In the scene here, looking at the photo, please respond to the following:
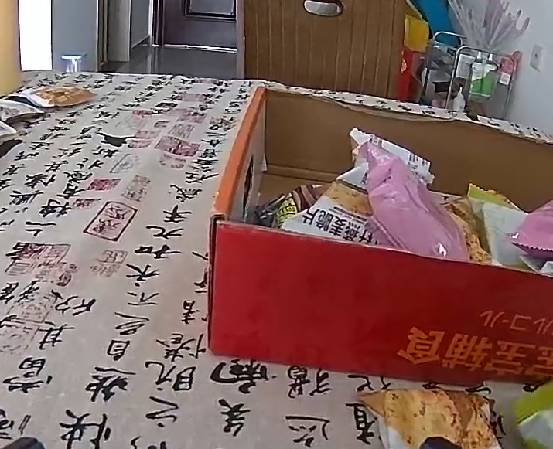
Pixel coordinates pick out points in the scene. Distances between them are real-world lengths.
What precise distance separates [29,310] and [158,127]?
0.976 ft

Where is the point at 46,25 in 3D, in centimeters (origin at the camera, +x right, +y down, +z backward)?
(-107.4, -98.6, -251.9)

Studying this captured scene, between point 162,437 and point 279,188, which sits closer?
point 162,437

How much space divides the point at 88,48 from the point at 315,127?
10.201 feet

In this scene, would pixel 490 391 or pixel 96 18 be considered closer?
pixel 490 391

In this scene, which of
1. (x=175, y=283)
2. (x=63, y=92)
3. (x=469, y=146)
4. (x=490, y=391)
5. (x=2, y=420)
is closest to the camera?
(x=2, y=420)

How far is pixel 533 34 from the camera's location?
188.7 cm

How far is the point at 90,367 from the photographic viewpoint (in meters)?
0.24

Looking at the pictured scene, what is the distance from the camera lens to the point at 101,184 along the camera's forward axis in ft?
1.34

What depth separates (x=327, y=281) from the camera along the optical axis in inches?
9.12

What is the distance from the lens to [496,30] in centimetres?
223.9

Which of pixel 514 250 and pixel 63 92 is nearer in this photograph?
pixel 514 250

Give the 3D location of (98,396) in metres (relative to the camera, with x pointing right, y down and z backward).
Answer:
(-0.074, 0.071, -0.225)

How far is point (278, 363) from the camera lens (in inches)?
10.17

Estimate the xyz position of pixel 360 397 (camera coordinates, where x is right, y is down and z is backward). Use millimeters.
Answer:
(37, 75, -244)

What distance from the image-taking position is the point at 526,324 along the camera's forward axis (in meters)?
0.23

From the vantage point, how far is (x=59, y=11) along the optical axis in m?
2.60

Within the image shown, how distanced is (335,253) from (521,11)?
7.120ft

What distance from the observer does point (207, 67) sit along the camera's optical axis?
3.91 m

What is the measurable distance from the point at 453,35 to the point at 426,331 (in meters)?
2.28

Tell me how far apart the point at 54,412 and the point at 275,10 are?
42.97 inches

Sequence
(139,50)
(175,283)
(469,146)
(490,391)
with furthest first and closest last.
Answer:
(139,50), (469,146), (175,283), (490,391)

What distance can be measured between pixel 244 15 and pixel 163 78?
19.96 inches
